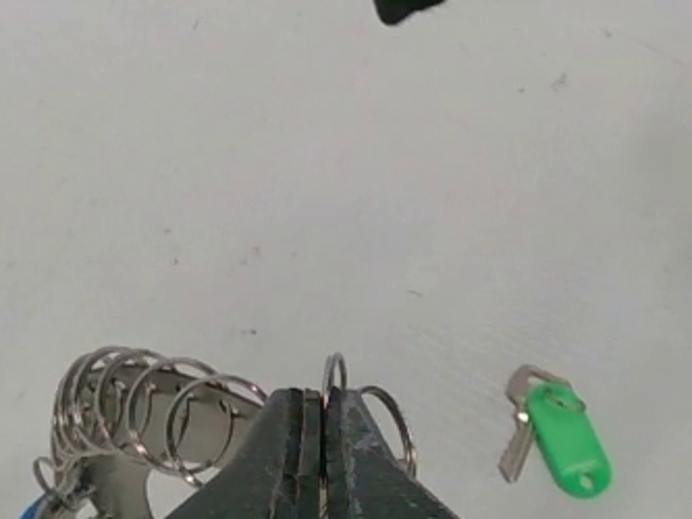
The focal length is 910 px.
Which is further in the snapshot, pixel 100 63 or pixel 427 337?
pixel 100 63

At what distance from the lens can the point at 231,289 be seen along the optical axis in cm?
38.9

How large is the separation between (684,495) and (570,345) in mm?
77

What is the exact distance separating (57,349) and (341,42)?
0.240 metres

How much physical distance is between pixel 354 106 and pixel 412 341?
0.146m

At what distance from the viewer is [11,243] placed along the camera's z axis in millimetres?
391

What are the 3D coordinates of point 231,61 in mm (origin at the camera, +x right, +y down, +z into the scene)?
(-61, -105, 485)

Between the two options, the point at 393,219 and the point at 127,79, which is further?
the point at 127,79

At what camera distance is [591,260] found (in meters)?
0.424

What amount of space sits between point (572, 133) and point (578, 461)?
0.640 feet

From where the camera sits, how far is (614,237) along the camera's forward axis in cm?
43.4

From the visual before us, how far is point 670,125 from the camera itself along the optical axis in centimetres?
49.0

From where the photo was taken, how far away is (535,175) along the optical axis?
1.489ft

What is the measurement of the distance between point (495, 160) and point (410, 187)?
50mm

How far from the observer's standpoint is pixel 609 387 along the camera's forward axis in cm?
37.9

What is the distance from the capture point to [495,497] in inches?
13.38

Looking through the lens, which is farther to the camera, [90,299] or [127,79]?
[127,79]

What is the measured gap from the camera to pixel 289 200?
426 millimetres

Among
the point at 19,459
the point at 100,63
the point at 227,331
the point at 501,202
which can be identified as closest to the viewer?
the point at 19,459

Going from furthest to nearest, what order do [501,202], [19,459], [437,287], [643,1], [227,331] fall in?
[643,1]
[501,202]
[437,287]
[227,331]
[19,459]

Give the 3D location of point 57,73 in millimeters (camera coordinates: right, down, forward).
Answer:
(-147, -95, 462)

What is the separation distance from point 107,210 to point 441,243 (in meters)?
0.153

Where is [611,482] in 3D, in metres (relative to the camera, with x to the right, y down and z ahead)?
(0.104, 0.087, 0.349)
